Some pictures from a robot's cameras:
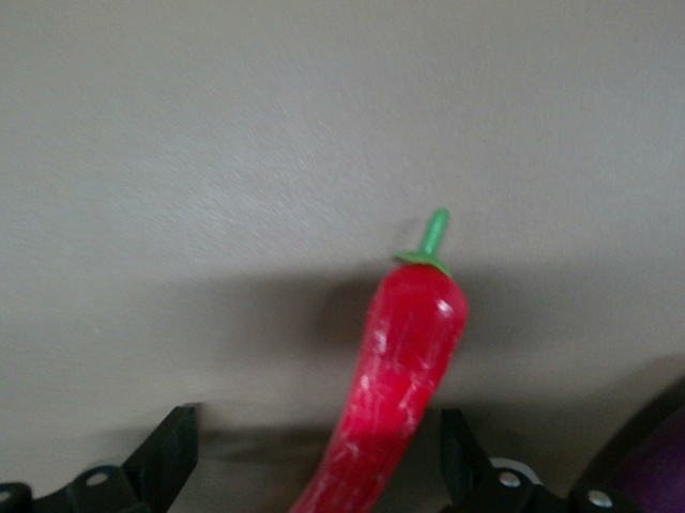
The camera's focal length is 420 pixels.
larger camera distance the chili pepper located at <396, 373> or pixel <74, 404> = pixel <74, 404>
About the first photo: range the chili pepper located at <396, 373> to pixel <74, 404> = 114mm
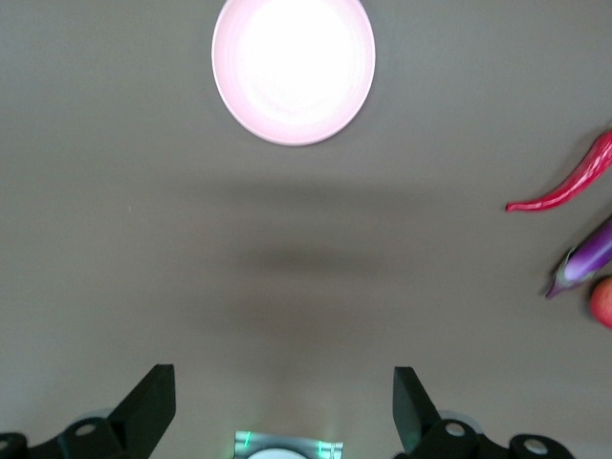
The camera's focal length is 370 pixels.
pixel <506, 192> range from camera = 505mm
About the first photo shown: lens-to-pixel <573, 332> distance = 148mm
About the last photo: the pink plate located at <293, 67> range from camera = 459mm
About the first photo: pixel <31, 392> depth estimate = 145mm
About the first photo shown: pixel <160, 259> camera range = 144mm
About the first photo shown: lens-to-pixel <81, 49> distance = 141mm
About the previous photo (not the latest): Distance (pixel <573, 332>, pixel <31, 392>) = 194mm
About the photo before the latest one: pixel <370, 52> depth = 143mm
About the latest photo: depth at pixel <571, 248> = 524mm
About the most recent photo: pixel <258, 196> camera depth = 524mm
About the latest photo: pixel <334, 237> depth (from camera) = 537mm
